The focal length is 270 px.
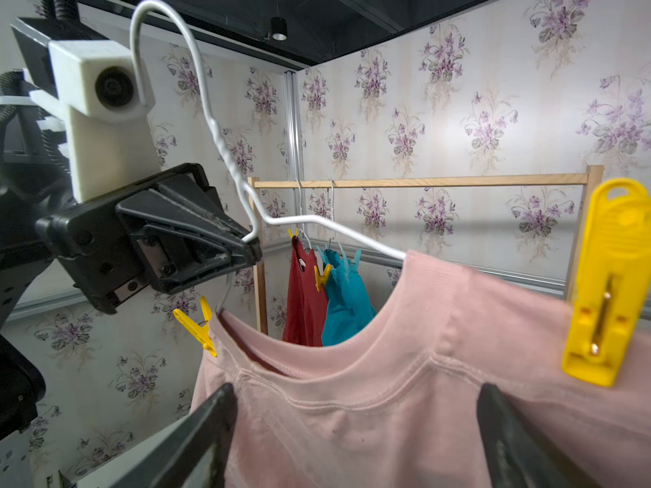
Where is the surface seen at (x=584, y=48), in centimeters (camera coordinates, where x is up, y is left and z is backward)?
(34.0, -48.2, -45.7)

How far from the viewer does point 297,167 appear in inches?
40.35

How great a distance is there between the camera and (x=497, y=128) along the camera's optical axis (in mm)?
578

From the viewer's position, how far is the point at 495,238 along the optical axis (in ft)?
2.029

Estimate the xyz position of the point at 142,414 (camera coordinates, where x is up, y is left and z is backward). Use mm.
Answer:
(-434, 494, -810)

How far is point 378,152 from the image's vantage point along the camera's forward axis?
80.4 cm

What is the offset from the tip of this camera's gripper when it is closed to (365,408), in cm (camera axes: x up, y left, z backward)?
(-2.2, -0.8, -3.3)

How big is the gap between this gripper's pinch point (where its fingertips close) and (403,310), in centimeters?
3.9

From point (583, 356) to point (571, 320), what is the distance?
1.0 centimetres

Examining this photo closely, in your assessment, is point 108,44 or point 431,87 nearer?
point 108,44

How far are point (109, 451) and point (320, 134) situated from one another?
3.331 feet

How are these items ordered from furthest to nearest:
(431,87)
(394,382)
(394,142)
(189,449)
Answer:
(394,142) > (431,87) > (394,382) > (189,449)

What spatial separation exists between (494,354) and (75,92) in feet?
0.725

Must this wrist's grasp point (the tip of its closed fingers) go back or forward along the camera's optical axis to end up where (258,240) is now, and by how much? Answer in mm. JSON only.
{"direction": "forward", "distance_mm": 76}

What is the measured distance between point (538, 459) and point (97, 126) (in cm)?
23.3

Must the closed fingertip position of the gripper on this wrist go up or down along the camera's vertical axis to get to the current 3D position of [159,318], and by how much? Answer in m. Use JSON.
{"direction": "down", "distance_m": 0.141}

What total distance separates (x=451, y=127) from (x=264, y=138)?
0.606 meters

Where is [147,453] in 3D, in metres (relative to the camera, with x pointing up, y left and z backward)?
(-0.473, 0.427, -0.717)

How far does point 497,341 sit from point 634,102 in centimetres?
64.0

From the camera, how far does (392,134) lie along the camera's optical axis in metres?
0.760

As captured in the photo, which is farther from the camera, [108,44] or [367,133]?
[367,133]

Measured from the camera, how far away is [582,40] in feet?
1.501

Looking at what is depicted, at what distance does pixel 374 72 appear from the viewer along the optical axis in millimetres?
768

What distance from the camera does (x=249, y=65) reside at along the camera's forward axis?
0.891 metres

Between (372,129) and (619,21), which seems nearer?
(619,21)

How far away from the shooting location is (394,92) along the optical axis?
2.415ft

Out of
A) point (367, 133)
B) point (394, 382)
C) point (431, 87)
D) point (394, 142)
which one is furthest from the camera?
point (367, 133)
